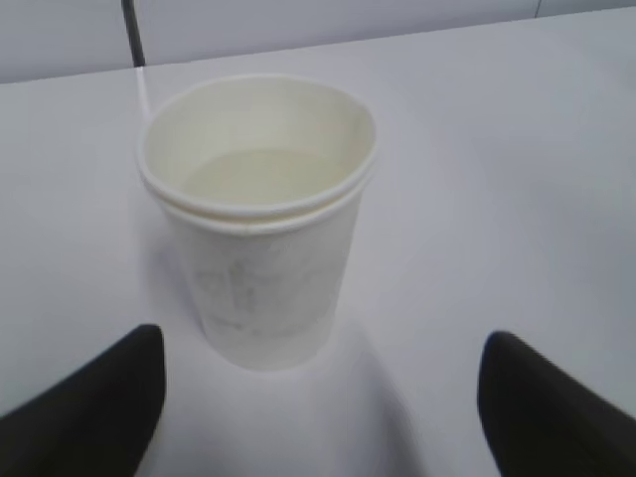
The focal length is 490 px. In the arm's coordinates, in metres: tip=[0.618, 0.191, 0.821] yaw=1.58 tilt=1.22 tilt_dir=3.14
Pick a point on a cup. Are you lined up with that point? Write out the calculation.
Cup: pixel (259, 229)
Going straight down, the gripper lands at: (321, 438)
Offset right in the image ≈ -0.017 m
Offset up in the image ≈ 0.013 m
Image right, in the arm's axes = (cos(yaw), sin(yaw)) = (cos(1.58), sin(1.58)) = (-0.009, 1.000)
Image up, in the arm's axes = (-sin(yaw), cos(yaw)) = (-1.000, -0.009)
Move = offset right × image right + offset up × image up = -0.017 × (-0.009, 1.000) + 0.013 × (-1.000, -0.009) = (-0.013, -0.017) m
New position = tip + move = (0.618, 0.191) + (-0.013, -0.017) = (0.605, 0.174) m
Distance to move = √((-0.013)² + (-0.017)²) = 0.021 m
Lined up (within 0.02 m)? 0.021 ≥ 0.02, so no
